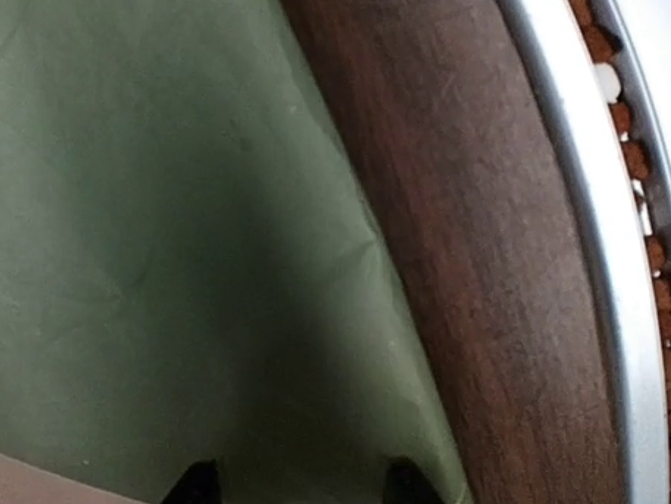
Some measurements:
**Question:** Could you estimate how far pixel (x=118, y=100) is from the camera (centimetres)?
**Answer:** It's 8.9 cm away.

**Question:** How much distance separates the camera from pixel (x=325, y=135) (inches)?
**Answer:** It's 3.5 in away.

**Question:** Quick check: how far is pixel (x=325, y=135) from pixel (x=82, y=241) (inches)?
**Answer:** My estimate is 2.2 in.

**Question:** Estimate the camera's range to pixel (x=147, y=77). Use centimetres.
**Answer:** The camera is 8.7 cm from pixel (x=147, y=77).

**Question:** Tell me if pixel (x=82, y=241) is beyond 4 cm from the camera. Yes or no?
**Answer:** yes

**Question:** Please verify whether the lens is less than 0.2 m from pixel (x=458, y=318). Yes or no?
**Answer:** yes

